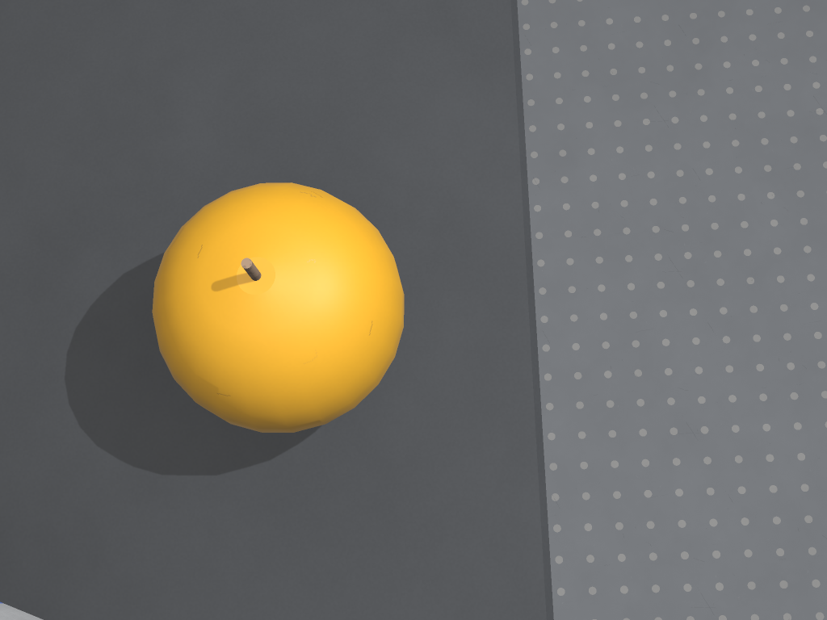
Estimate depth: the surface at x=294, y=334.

Roughly 10.6 inches

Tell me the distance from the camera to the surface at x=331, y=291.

Roughly 10.7 inches

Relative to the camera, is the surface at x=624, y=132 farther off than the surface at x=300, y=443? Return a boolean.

True

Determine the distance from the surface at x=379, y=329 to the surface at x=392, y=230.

Roughly 2.3 inches

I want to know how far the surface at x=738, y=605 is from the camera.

Roughly 43.0 inches

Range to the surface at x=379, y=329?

Roughly 11.1 inches

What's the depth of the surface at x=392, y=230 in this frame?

Roughly 13.1 inches

